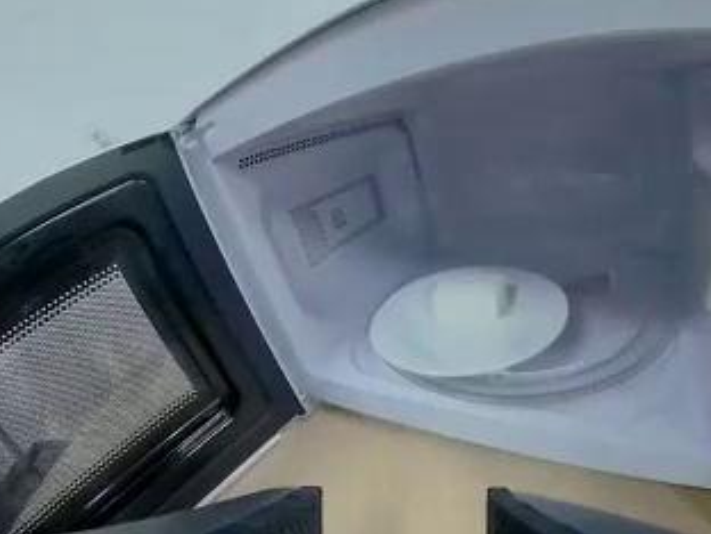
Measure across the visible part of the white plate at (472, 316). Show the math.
Physical span ≈ 14.9 cm
Edge pixels: (372, 322), (566, 322)
Apparent span = 566 − 372 = 194 px
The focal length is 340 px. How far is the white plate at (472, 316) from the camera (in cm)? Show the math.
Distance = focal length × physical span / apparent span = 340 × 14.9 / 194 = 26.1 cm
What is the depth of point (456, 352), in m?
0.24
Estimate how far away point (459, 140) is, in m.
0.36
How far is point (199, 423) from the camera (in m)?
0.23
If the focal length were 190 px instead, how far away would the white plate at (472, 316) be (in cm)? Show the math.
Distance = focal length × physical span / apparent span = 190 × 14.9 / 194 = 14.6 cm
